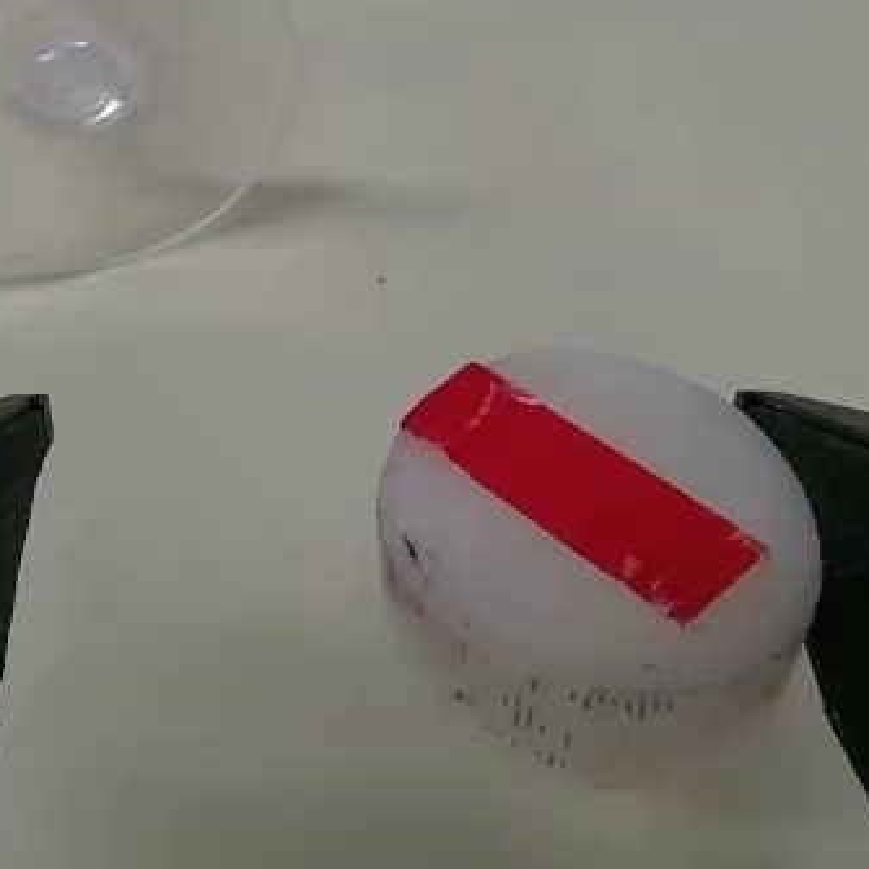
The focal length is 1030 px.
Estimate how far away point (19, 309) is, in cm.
18.0
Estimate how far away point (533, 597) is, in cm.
7.7
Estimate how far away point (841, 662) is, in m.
0.09
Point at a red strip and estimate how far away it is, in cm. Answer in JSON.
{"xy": [603, 527], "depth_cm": 7.7}
